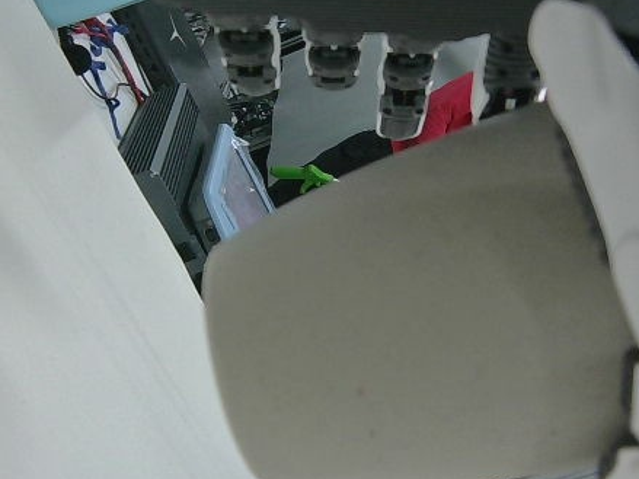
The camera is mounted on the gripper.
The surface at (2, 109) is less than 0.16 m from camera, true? no
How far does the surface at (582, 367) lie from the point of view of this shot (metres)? About 0.099 m from the camera.
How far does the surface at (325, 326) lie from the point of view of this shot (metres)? 0.112 m from the camera.
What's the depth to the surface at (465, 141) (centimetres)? That's 11.2 cm.
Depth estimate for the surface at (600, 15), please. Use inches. The surface at (600, 15) sits about 2.8 in away.
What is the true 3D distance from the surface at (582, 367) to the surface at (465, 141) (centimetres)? Approximately 4.0 cm.
